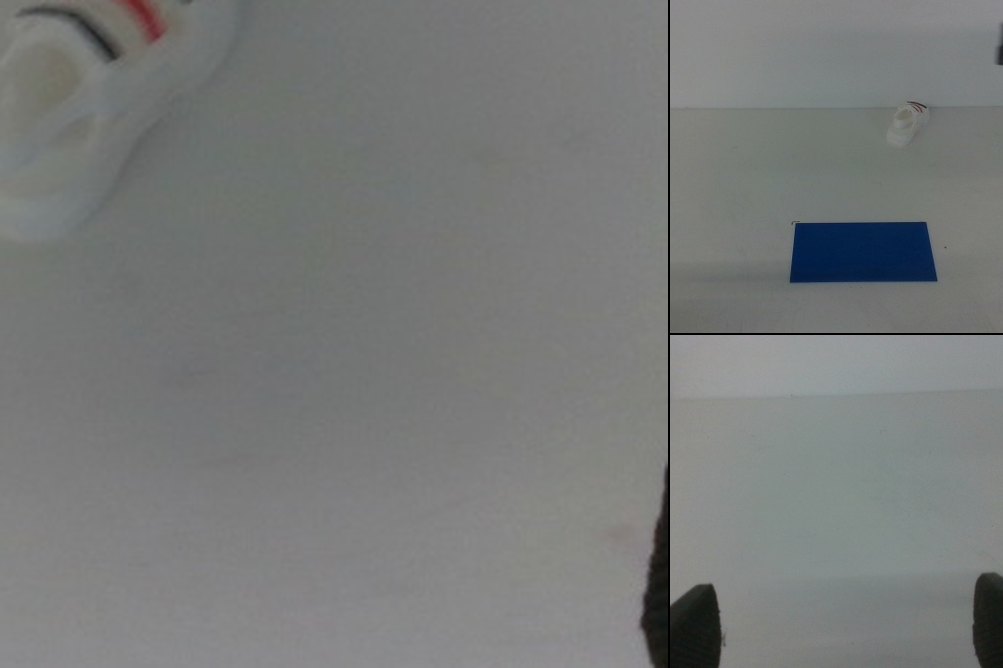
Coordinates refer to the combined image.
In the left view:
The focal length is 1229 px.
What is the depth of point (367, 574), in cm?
35.8
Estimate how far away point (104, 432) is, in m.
0.389
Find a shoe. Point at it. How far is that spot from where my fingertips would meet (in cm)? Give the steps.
Where the fingertips would meet: pixel (272, 528), depth ≈ 11.9 cm
Shoe: pixel (102, 82), depth ≈ 39.3 cm
Forward = object depth − fingertip depth = 39.3 − 11.9 = 27.4 cm
Right of the fingertips ≈ -3.8 cm
Down from the fingertips ≈ -6.8 cm
Distance = √(forward² + right² + down²) = √(27.4² + (-3.8)² + (-6.8)²) = 28.5 cm
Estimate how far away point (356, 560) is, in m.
0.360
